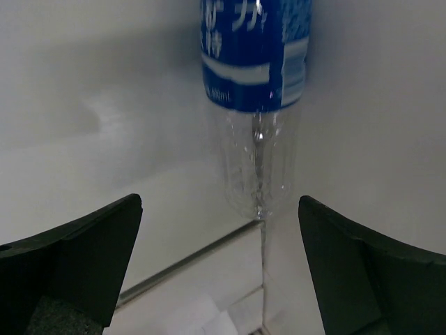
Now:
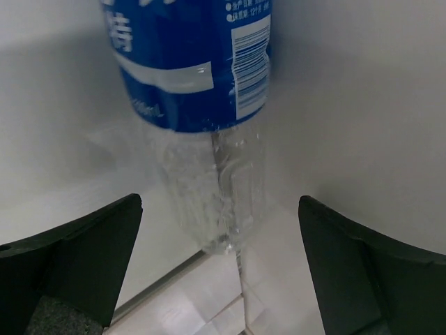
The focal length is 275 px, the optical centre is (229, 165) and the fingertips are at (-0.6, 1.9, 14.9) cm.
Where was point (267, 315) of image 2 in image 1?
[285, 313]
